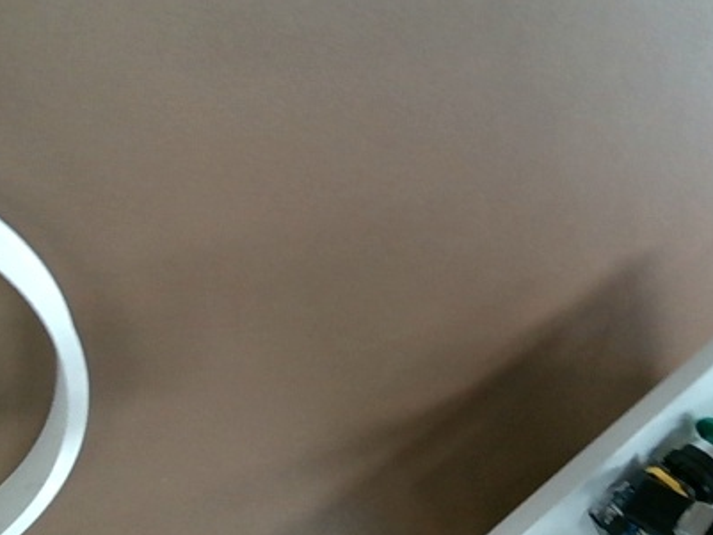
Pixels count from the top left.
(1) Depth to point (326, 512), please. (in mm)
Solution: Approx. 358mm
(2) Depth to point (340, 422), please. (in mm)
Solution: Approx. 338mm
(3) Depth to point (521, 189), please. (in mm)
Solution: Approx. 335mm
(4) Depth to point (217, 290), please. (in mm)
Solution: Approx. 276mm
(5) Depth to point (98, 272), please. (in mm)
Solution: Approx. 250mm
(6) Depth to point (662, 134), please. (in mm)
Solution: Approx. 368mm
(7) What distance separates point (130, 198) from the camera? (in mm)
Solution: Approx. 246mm
